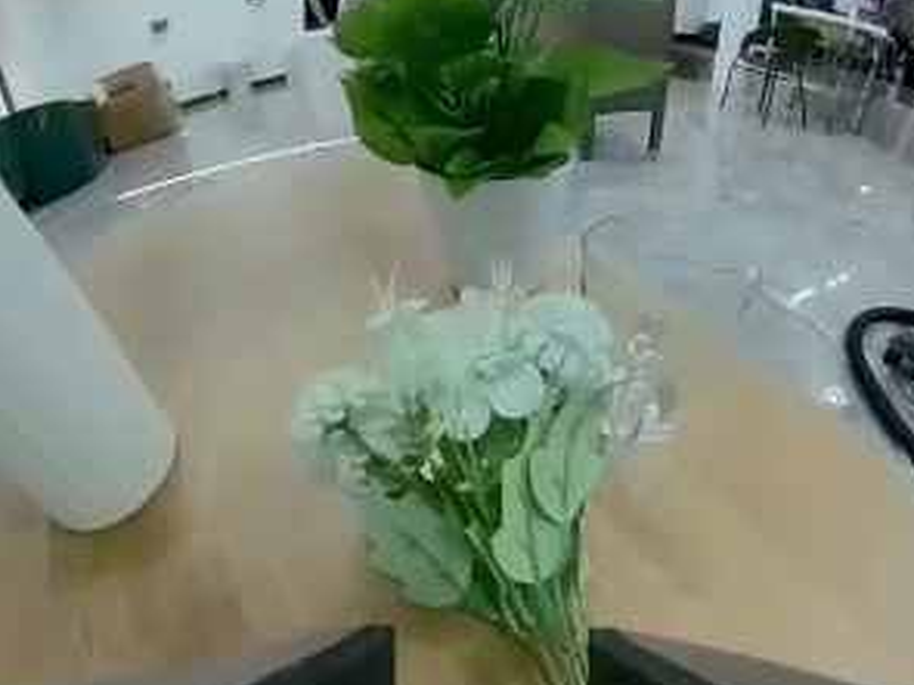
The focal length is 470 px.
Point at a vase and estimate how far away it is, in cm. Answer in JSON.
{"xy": [506, 218], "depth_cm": 28.4}
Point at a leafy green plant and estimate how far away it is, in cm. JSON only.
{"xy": [450, 91], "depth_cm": 25.7}
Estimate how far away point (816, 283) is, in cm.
119.3
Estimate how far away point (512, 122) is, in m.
0.250
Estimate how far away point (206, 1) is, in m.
3.538
